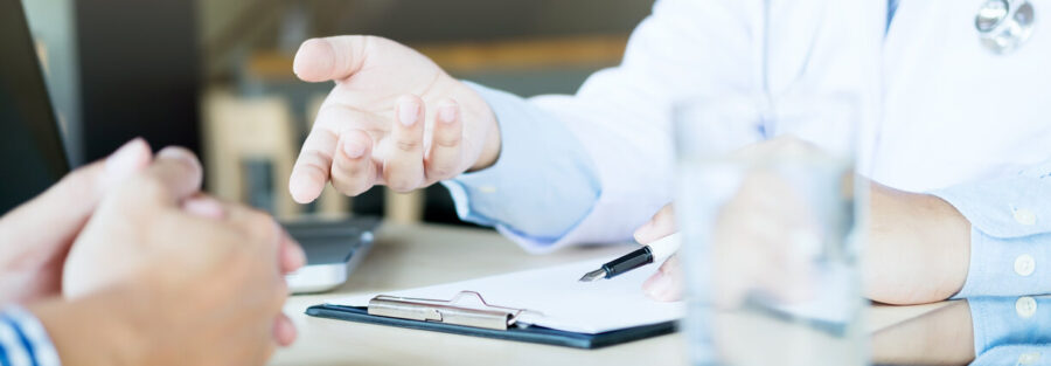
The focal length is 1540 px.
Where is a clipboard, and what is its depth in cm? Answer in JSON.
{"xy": [478, 319], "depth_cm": 101.3}
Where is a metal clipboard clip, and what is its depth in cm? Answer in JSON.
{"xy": [447, 310], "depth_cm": 103.0}
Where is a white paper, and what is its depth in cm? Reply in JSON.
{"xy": [559, 298], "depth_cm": 108.6}
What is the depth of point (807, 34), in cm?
153.5
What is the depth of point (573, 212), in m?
1.444
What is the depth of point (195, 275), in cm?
81.4
